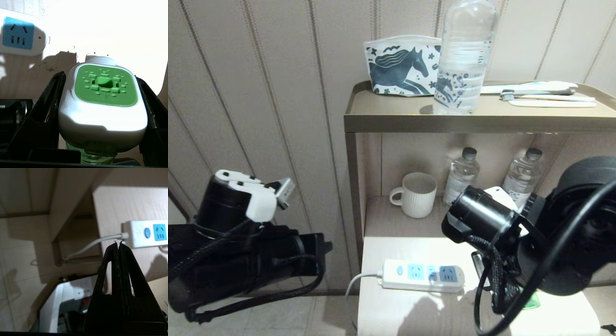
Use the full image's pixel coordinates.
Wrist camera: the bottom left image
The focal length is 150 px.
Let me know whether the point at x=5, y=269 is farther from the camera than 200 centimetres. No.
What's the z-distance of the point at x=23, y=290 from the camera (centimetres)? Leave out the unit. 99.2
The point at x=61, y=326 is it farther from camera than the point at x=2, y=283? No.
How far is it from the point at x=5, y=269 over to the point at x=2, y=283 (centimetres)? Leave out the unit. 8.3
